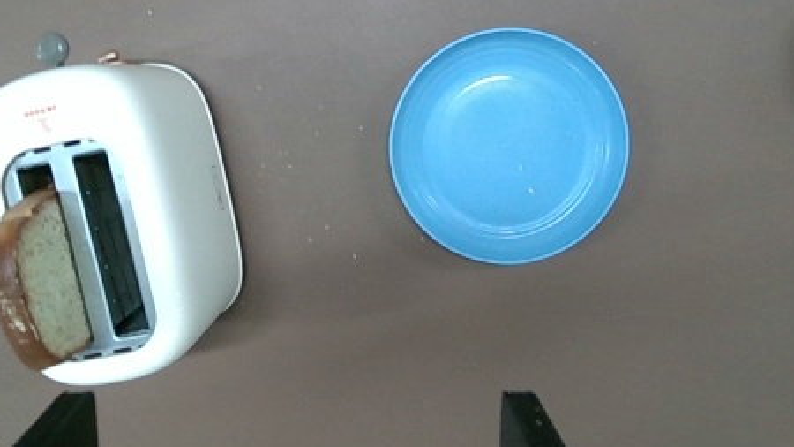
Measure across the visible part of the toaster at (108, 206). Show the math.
Physical size ≈ 21.7 cm
Edge pixels: (75, 66), (148, 374)
Apparent size = √((148 − 75)² + (374 − 66)²) = 317 px
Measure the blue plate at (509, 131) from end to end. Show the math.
Physical size ≈ 19.9 cm
Edge pixels: (390, 146), (629, 146)
Apparent size = 629 − 390 = 239 px
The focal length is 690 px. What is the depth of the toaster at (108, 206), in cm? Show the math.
Distance from the camera = focal length × physical size ÷ apparent size = 690 × 21.7 ÷ 317 = 47.2 cm
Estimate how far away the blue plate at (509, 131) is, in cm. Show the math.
Distance from the camera = focal length × physical size ÷ apparent size = 690 × 19.9 ÷ 239 = 57.5 cm
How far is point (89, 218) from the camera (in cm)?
47.3
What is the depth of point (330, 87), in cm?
60.5
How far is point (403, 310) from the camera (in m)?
0.618
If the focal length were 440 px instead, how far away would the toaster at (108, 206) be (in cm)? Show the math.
Distance from the camera = focal length × physical size ÷ apparent size = 440 × 21.7 ÷ 317 = 30.1 cm
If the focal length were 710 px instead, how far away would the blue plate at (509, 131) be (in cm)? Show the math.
Distance from the camera = focal length × physical size ÷ apparent size = 710 × 19.9 ÷ 239 = 59.1 cm
